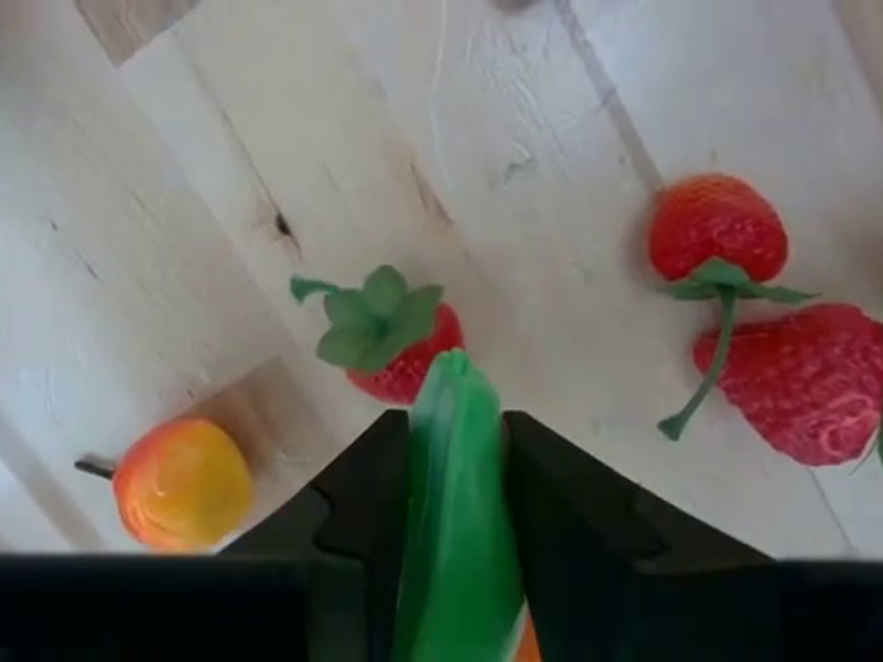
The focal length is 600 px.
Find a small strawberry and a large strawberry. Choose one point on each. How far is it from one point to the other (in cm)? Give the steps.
Small strawberry: pixel (392, 324), depth ≈ 12.4 cm
Large strawberry: pixel (830, 377), depth ≈ 11.0 cm
Offset in the image plane ≈ 8.2 cm
Depth offset = 12.4 − 11.0 = 1.4 cm
Distance = √(offset in the image plane² + depth offset²) = √(8.2² + 1.4²) = 8.3 cm
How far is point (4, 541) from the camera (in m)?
0.16
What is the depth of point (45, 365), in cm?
14.9
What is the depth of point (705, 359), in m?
0.13
